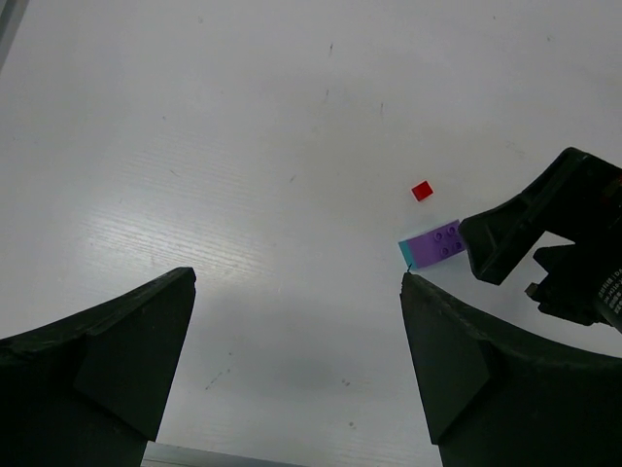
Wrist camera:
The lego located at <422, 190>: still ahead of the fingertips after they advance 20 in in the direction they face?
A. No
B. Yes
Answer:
A.
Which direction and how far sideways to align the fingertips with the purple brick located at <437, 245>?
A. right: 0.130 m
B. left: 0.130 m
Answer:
A.
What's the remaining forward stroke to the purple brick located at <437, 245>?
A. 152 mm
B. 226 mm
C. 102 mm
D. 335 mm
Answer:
A.
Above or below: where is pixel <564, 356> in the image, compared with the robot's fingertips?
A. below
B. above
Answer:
A.
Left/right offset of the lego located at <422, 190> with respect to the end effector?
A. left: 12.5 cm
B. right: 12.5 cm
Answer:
B.
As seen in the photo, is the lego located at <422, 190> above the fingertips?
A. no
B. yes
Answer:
B.
